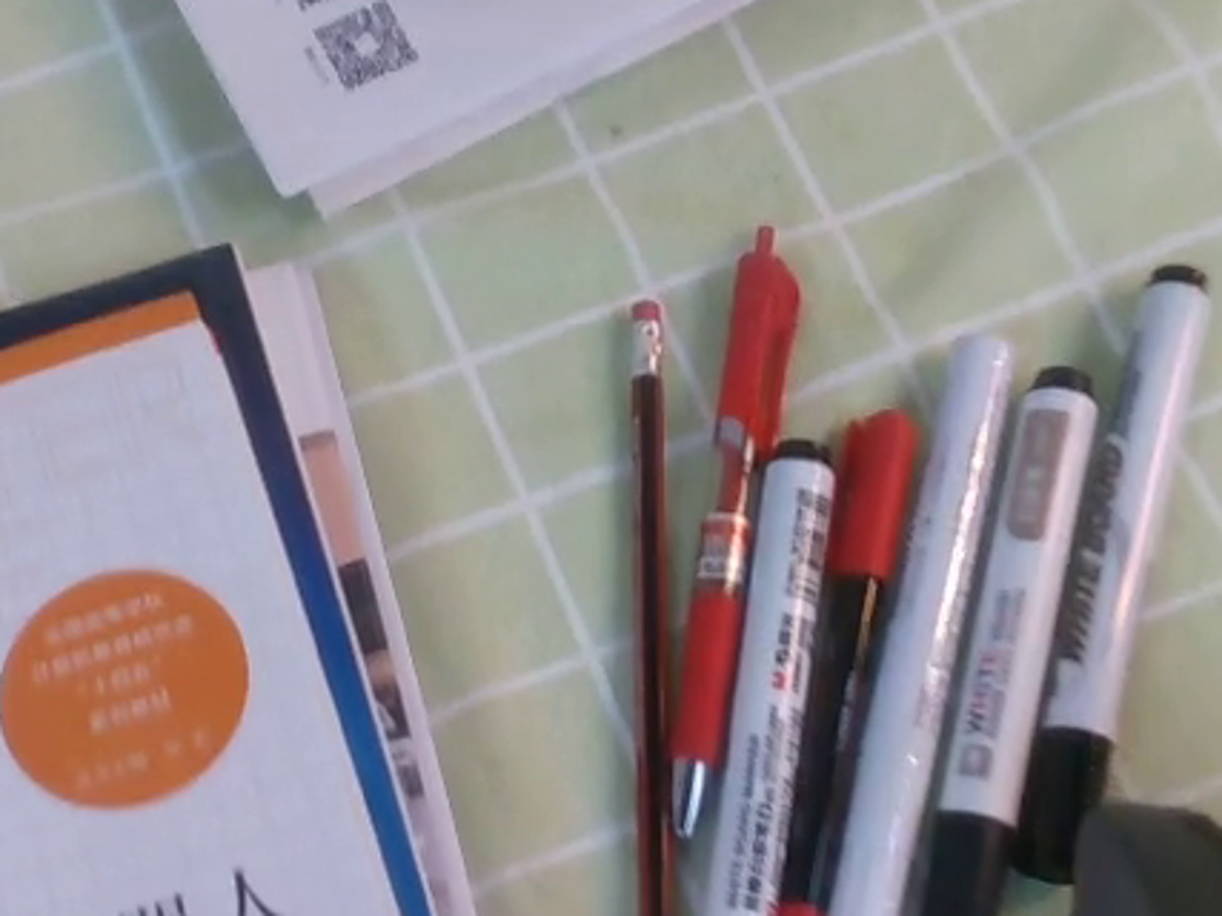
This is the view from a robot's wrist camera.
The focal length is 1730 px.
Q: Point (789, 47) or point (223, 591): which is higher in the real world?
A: point (223, 591)
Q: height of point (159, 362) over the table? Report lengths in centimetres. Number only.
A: 3.6
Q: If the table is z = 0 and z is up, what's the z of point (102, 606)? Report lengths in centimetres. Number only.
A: 3.5
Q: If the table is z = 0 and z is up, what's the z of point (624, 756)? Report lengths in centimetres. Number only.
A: 0.0
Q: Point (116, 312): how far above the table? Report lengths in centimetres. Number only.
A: 3.5
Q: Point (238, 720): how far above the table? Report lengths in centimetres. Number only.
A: 3.5
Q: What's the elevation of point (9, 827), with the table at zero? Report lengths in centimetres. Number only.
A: 3.5
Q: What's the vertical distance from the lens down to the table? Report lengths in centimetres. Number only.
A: 37.3
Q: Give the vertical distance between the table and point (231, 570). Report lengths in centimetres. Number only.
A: 3.5
